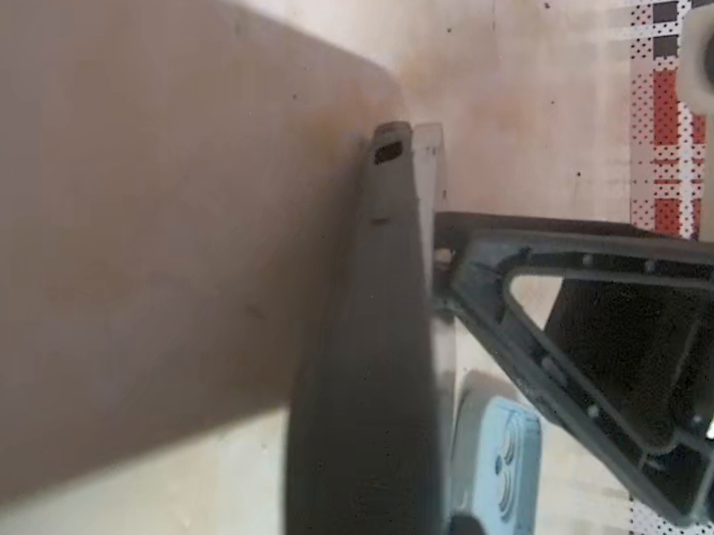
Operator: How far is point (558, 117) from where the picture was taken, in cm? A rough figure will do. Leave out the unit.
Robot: 36
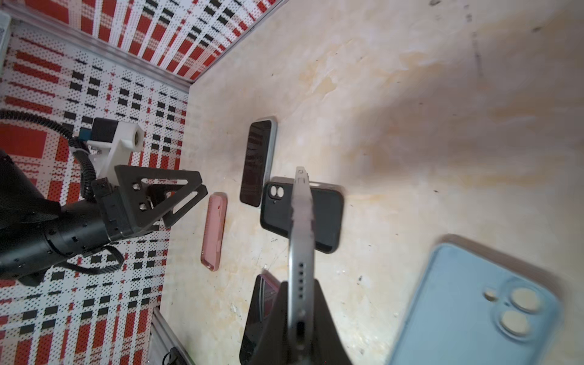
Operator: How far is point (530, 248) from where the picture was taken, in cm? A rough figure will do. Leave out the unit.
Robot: 15
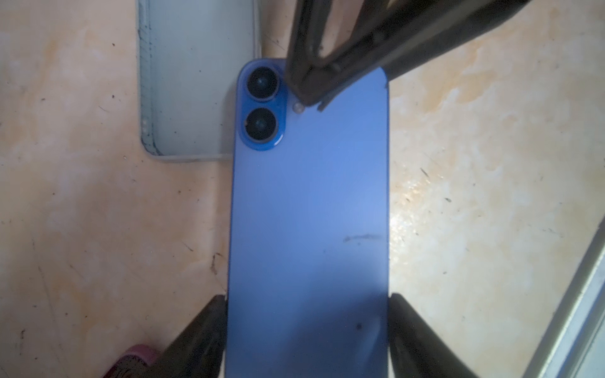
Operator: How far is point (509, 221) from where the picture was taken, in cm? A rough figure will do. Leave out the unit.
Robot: 13
